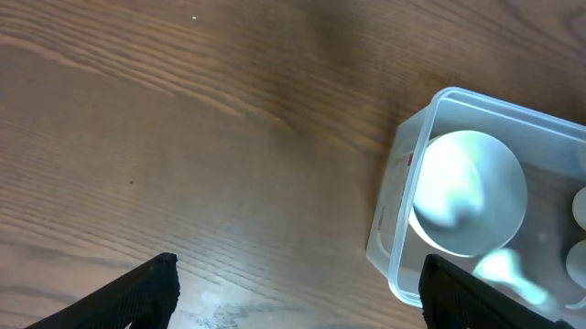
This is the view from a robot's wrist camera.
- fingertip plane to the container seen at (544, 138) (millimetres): 198
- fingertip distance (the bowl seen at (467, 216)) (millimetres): 291
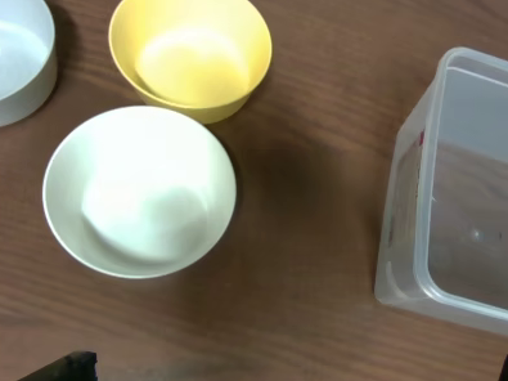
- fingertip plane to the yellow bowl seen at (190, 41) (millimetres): 323
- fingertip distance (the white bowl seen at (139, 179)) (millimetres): 255
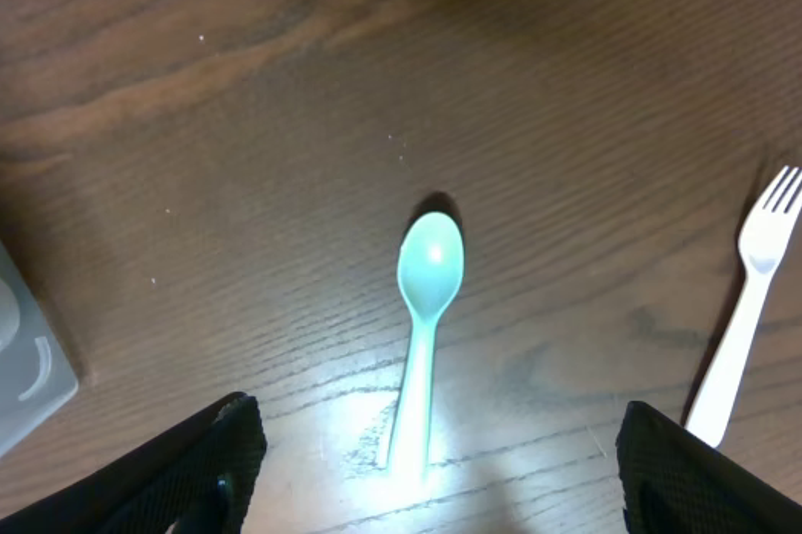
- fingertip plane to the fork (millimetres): 162
